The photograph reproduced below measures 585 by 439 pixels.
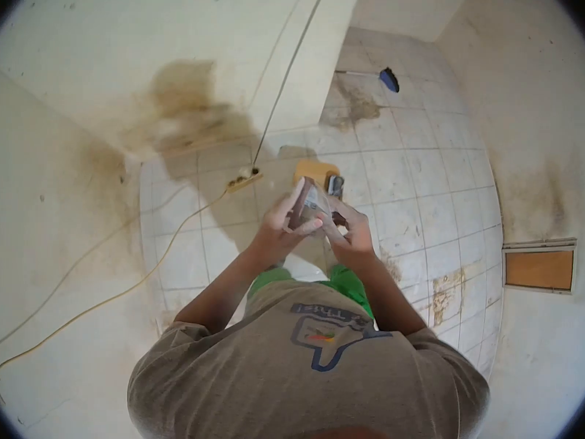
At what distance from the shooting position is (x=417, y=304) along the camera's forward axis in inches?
56.14

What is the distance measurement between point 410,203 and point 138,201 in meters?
1.989

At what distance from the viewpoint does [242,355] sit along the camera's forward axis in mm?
224

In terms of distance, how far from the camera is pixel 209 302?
39.2cm

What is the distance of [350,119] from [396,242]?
955 millimetres

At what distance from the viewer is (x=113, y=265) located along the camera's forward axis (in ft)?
3.133

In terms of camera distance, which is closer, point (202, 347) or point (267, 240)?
point (202, 347)

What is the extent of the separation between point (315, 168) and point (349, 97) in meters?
0.843

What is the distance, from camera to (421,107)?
155.7 cm

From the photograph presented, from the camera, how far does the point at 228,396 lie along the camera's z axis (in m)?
0.163

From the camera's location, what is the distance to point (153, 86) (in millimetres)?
806

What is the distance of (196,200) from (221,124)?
0.521m

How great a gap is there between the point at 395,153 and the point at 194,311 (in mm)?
1601

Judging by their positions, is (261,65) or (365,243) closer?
(365,243)

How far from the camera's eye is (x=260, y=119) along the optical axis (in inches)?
49.39

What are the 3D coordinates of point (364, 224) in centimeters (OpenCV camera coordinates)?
(11.9, 0.8, 36.2)

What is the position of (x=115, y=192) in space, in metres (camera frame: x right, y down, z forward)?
(-1.145, -0.167, 1.112)

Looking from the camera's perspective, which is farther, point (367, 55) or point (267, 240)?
point (367, 55)

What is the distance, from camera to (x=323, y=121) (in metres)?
1.541

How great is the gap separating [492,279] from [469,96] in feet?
6.202

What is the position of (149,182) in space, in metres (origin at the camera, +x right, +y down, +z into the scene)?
(-1.033, -0.266, 1.379)

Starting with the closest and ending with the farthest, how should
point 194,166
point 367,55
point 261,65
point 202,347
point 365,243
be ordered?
point 202,347
point 365,243
point 261,65
point 194,166
point 367,55

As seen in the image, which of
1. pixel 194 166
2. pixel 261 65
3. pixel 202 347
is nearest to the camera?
pixel 202 347
